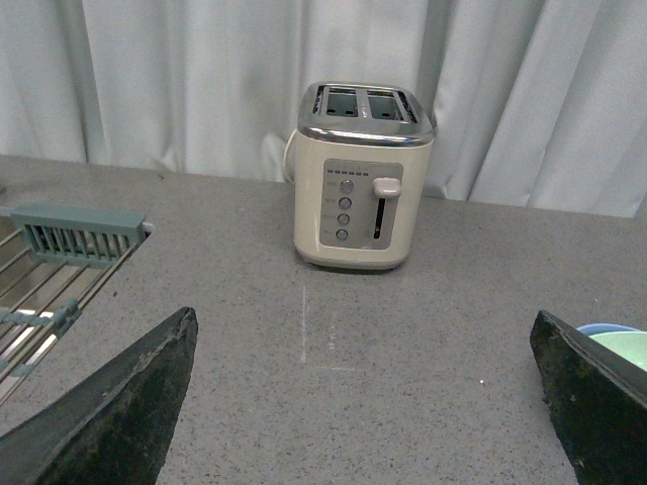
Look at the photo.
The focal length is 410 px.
Along the gripper's own axes, the green bowl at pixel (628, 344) is offset from the fingertips by 0.270 m right, 0.192 m down and 0.194 m forward.
